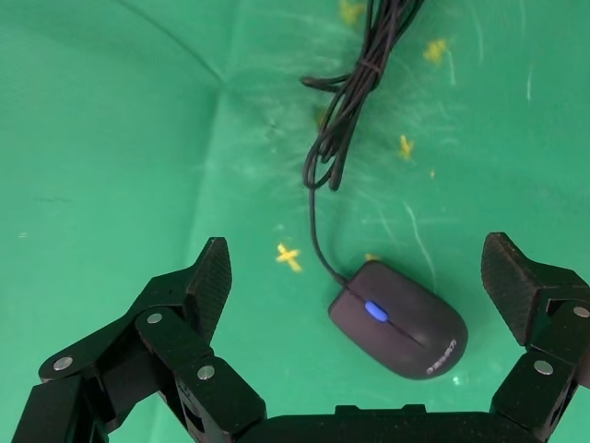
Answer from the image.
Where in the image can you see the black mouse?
402,319
